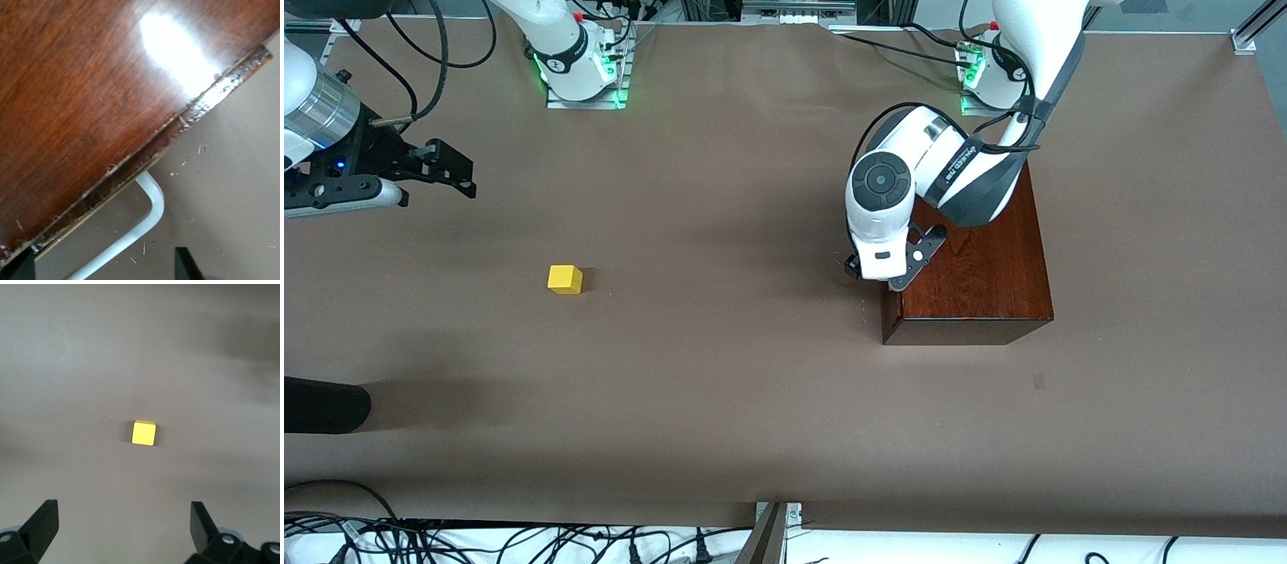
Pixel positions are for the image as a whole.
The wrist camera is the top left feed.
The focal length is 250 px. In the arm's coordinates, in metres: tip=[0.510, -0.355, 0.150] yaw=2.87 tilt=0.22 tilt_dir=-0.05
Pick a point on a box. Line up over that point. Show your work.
Box: pixel (39, 98)
Where the gripper would land: (138, 191)
Offset right in the picture: about -0.012 m
Offset up in the picture: about 0.095 m
Picture right, in the arm's axes = (cos(yaw), sin(yaw)) = (cos(2.87), sin(2.87)) = (-0.963, 0.268)
Picture up, in the arm's axes = (-sin(yaw), cos(yaw)) = (-0.268, -0.963)
Move = offset right * picture right + offset up * picture up = -0.012 * (-0.963, 0.268) + 0.095 * (-0.268, -0.963) = (-0.014, -0.095) m
Target = tip + move = (0.510, -0.355) + (-0.014, -0.095) = (0.496, -0.450) m
Distance to move = sqrt((-0.014)^2 + (-0.095)^2) = 0.096 m
Lined up to begin with (within 0.02 m)? 0.096 >= 0.02, so no
